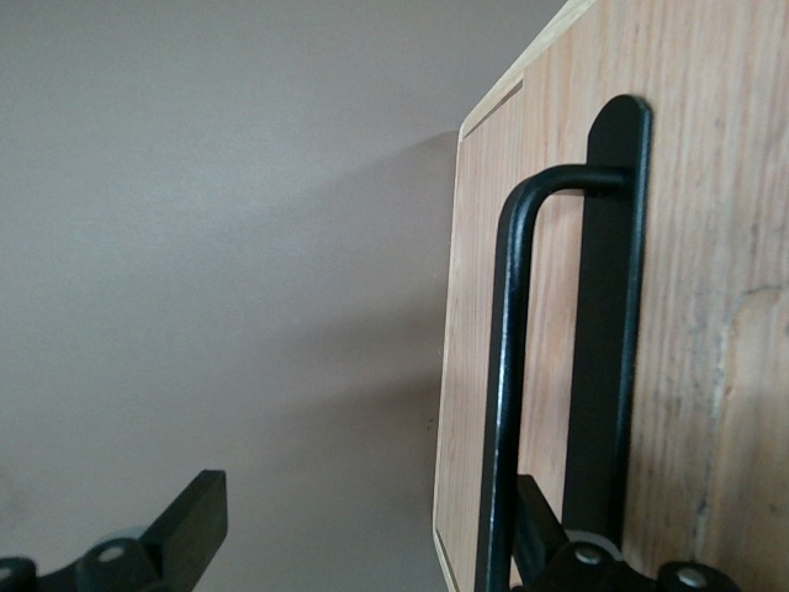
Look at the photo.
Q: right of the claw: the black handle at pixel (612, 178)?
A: Yes
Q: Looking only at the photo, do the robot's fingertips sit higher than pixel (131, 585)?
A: Yes
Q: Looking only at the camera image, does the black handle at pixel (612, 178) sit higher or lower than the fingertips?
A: Higher
